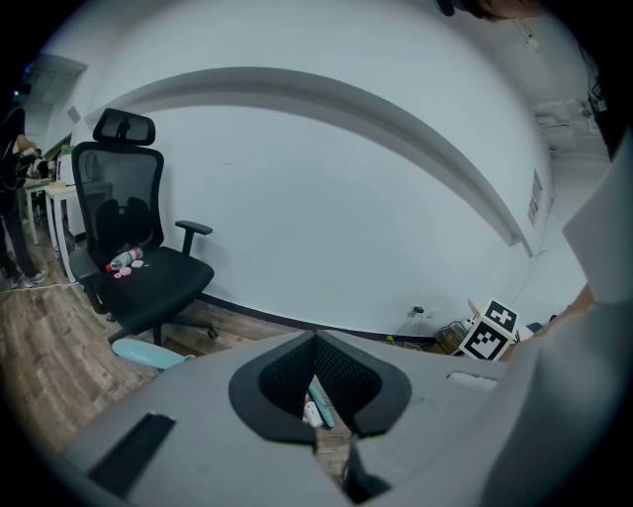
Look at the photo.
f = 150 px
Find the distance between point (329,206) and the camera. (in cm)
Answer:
78.9 cm
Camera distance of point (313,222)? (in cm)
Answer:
81.6 cm
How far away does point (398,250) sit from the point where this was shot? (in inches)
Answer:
35.0 in
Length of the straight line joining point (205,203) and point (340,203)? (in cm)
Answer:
80.3 cm
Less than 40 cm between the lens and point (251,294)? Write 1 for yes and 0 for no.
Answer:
0
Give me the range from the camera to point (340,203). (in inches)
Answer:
30.9 in
